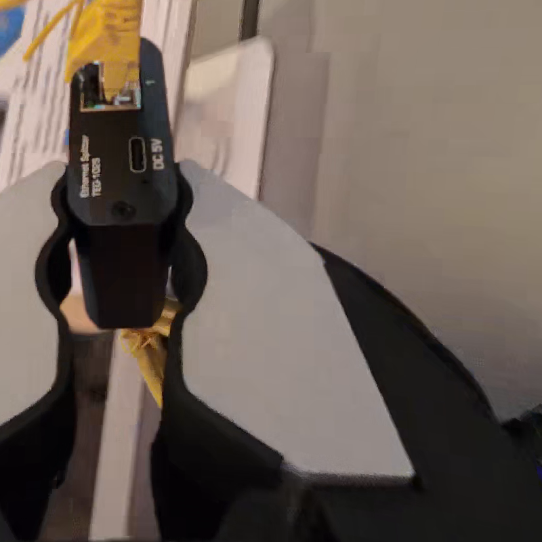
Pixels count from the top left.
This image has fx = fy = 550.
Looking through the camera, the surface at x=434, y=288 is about 399 mm away.
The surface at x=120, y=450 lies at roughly 599 mm from the camera.
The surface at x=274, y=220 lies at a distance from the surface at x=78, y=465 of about 2054 mm.
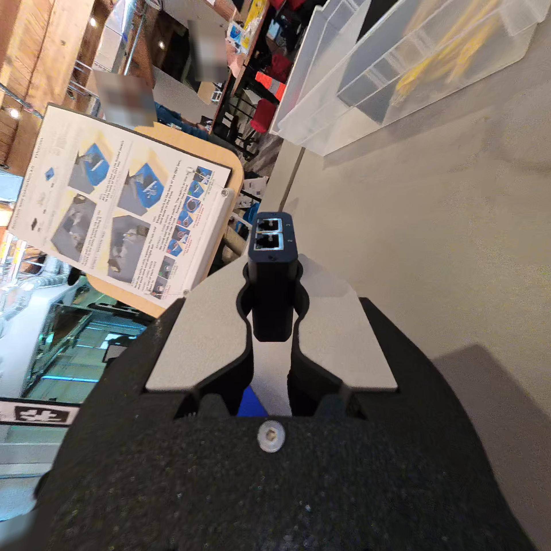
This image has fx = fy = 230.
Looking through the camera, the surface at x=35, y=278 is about 4071 mm away.
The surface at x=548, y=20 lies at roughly 169 mm from the camera.
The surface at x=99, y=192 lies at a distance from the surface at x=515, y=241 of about 593 mm.
